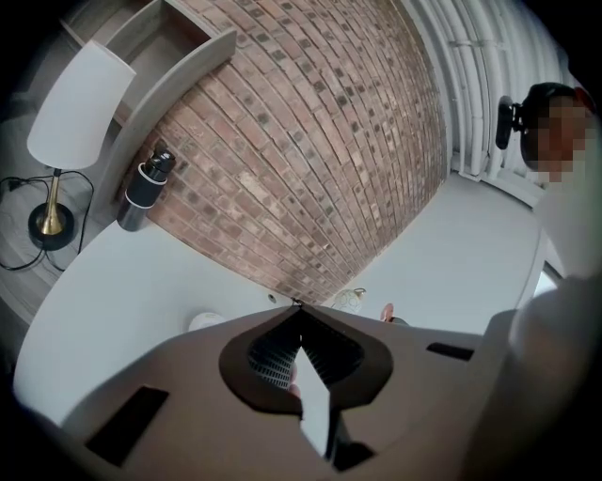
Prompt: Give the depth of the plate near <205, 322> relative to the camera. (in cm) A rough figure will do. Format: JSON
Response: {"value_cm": 32}

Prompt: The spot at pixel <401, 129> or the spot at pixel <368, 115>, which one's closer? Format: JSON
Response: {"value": "spot at pixel <368, 115>"}

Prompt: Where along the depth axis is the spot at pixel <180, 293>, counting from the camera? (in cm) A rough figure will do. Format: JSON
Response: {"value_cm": 32}

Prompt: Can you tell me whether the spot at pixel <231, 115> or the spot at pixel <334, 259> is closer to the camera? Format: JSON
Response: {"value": "spot at pixel <231, 115>"}

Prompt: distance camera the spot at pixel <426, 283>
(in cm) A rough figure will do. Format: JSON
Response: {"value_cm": 83}

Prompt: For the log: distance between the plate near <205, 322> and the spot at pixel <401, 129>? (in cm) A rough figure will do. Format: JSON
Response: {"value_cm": 116}

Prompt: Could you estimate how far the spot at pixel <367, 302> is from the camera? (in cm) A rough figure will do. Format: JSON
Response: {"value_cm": 98}

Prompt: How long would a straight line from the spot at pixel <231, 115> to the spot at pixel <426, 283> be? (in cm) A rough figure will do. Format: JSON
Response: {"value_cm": 145}

